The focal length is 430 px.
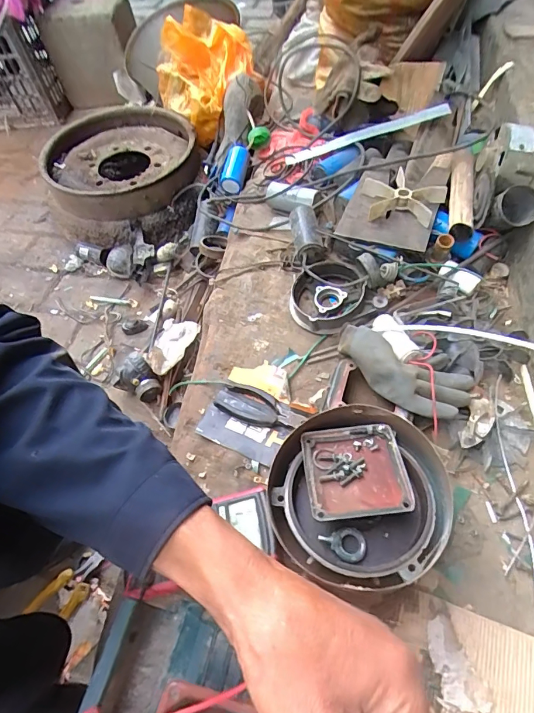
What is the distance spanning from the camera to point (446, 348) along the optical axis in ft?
2.115

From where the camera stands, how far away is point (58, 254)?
117.9 cm

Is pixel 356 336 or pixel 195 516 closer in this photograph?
pixel 195 516

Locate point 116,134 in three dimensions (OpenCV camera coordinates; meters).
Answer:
(-0.470, -0.693, 1.343)

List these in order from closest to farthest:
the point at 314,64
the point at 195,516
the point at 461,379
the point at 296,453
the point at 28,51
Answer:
the point at 195,516 < the point at 296,453 < the point at 461,379 < the point at 314,64 < the point at 28,51

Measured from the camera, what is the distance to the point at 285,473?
20.00 inches

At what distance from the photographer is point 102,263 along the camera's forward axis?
43.89 inches

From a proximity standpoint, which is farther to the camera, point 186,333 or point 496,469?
point 186,333

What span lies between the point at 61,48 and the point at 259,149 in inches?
41.70

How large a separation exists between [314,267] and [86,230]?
2.286 ft

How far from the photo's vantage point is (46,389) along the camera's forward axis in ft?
0.887

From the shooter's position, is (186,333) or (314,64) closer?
(186,333)

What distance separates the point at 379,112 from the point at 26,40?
55.23 inches

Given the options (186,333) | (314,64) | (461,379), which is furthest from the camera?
(314,64)

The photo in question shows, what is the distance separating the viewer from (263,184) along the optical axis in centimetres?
94.6

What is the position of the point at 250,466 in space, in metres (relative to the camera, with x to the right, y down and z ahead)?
(-0.023, 0.152, 0.587)

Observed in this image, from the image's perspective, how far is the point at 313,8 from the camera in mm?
1509

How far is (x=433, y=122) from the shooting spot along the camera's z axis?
3.037ft

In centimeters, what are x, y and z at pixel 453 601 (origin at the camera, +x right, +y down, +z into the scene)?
(20.6, 27.0, 46.6)

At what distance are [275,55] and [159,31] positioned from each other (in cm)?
56.0

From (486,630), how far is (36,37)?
2162mm

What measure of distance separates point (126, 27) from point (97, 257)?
1.222 m

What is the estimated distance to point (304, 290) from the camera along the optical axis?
77.2cm
